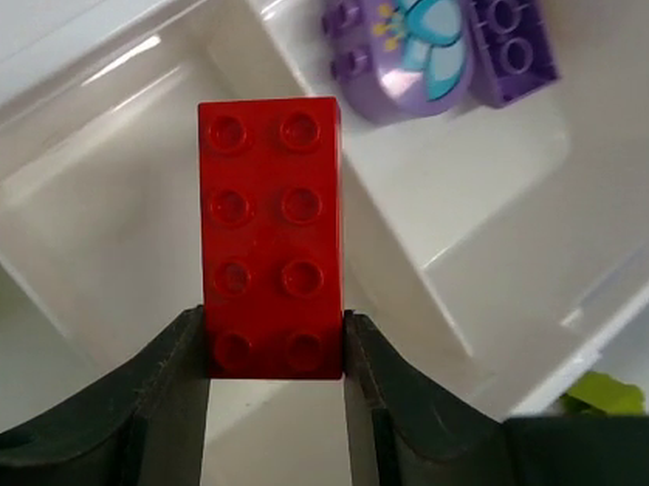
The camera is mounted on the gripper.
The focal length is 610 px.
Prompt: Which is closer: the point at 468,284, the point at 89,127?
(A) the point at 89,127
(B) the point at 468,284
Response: A

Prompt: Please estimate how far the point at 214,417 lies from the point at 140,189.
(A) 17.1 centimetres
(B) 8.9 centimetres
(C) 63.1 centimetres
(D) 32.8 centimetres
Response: B

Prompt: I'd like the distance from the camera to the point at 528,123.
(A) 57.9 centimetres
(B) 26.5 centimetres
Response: B

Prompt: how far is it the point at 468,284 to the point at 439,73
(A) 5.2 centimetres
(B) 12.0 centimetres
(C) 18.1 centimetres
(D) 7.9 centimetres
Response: D

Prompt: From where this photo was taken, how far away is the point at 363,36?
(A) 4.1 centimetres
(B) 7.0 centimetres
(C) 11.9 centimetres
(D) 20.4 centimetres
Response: D

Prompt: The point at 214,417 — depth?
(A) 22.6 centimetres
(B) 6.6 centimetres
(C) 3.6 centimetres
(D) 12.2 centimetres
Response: A

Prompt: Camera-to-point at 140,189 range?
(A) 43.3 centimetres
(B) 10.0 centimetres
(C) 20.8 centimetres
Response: C

